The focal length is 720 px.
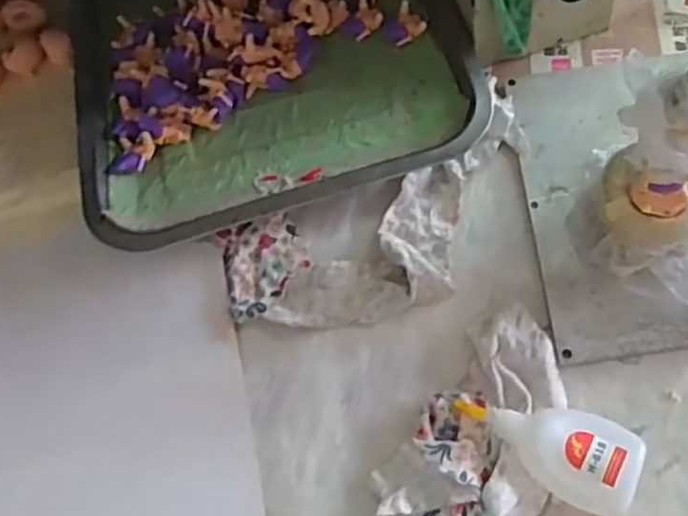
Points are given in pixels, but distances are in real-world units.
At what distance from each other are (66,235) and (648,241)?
363 mm

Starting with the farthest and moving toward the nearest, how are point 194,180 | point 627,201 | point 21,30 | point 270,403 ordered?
point 21,30
point 194,180
point 270,403
point 627,201

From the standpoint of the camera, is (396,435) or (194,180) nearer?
(396,435)

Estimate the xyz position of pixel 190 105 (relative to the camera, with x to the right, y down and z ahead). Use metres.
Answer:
(-0.098, -0.103, 0.495)

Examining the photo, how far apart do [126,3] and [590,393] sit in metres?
0.42

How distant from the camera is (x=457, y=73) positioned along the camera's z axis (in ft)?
1.54

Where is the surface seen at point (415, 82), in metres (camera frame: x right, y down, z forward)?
(0.051, -0.123, 0.491)

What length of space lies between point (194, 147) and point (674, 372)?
340 millimetres

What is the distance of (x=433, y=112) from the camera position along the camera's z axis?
0.48 m

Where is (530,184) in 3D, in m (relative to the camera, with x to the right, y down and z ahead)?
(0.123, -0.048, 0.456)

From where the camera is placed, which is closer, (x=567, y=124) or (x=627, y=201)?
(x=627, y=201)

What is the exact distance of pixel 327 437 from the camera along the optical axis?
16.92 inches

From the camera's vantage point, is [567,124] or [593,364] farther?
[567,124]

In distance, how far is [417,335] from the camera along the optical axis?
0.44 metres

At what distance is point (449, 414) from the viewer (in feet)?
1.35

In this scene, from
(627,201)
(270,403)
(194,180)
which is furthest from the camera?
(194,180)

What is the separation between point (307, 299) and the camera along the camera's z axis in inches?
17.88

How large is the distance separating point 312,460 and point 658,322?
21.3 centimetres

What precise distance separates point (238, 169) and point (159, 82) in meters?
0.08

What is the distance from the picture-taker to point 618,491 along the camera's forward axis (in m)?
0.37

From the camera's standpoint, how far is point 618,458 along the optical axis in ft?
1.22

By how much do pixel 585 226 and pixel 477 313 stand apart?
0.09m

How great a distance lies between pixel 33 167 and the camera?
0.53m
